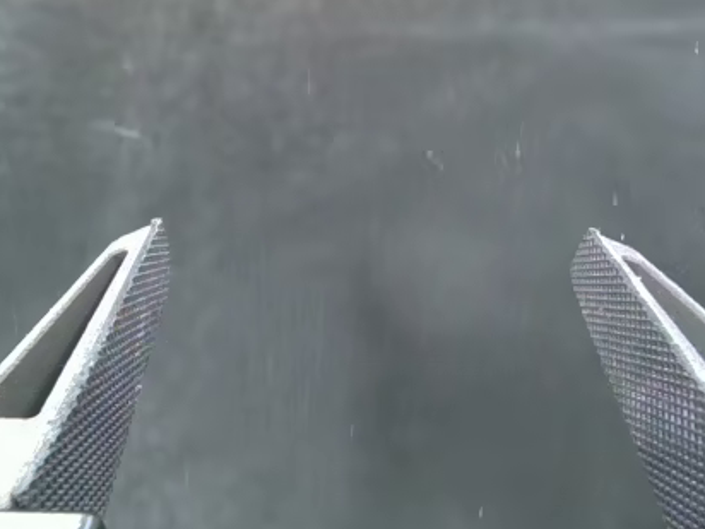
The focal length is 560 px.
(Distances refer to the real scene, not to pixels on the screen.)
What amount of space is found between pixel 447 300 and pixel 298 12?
19.0cm

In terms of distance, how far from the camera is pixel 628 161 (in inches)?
10.67

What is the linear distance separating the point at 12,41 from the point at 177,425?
228mm

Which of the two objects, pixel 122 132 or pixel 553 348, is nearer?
pixel 553 348

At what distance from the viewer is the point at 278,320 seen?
0.738ft

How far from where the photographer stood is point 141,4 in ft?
1.01

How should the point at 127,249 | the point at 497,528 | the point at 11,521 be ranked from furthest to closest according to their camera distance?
1. the point at 497,528
2. the point at 127,249
3. the point at 11,521

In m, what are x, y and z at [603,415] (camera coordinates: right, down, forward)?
(0.095, 0.057, 0.213)

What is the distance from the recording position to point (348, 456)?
201 mm

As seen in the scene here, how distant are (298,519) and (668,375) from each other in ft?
0.45

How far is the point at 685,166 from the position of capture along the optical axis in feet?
0.89

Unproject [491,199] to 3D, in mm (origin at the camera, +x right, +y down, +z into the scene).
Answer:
(64, -30, 258)

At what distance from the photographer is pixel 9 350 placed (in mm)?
213

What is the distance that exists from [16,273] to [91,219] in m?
0.04

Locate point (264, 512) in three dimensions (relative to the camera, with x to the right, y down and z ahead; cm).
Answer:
(-3.1, 8.6, 19.0)

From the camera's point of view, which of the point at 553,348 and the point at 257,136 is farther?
the point at 257,136

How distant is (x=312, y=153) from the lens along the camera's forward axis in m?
0.27

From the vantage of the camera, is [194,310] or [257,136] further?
[257,136]

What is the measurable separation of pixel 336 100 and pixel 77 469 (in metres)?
0.24

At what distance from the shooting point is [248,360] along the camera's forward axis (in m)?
0.22

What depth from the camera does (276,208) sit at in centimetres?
25.2

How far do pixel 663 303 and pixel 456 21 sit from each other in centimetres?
25.9

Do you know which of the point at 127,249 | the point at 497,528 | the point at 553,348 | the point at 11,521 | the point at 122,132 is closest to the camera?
the point at 11,521
